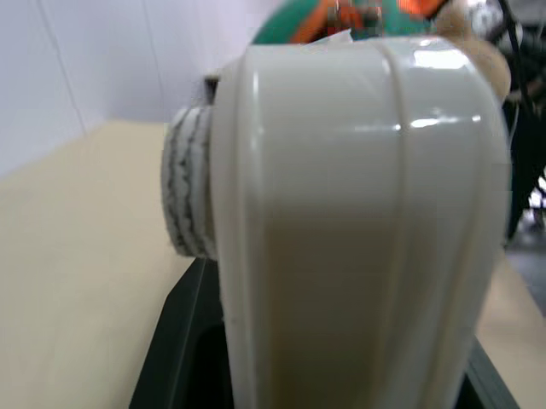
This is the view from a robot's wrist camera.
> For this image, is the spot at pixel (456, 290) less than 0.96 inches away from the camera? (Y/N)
N
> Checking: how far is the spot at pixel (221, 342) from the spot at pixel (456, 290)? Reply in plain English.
distance from the spot at pixel (221, 342) to the spot at pixel (456, 290) is roughly 1.7 inches
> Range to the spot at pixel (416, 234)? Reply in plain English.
Measured from the camera, the spot at pixel (416, 234) is 2.1 inches away.
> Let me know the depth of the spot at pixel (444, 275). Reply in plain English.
The spot at pixel (444, 275) appears at a camera distance of 2.2 inches.
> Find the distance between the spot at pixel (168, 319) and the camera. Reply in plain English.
The range from the camera to the spot at pixel (168, 319) is 2.5 inches.
